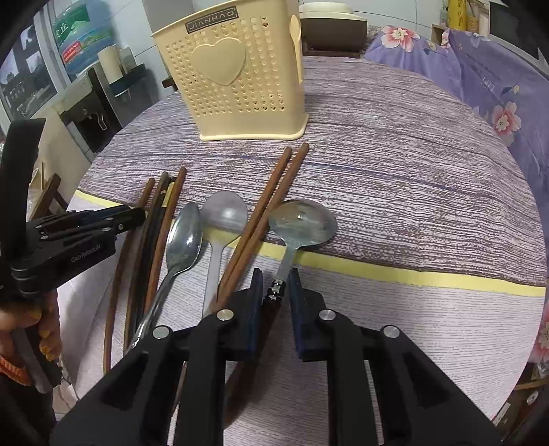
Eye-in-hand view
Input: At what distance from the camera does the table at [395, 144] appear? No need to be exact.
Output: Roughly 19 centimeters.
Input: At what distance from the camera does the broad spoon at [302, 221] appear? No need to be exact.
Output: Roughly 14 centimeters.
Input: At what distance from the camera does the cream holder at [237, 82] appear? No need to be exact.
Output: Roughly 17 centimeters.
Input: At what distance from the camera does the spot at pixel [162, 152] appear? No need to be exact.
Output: Roughly 25 centimeters.
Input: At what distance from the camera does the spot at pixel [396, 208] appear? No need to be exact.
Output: Roughly 15 centimeters.
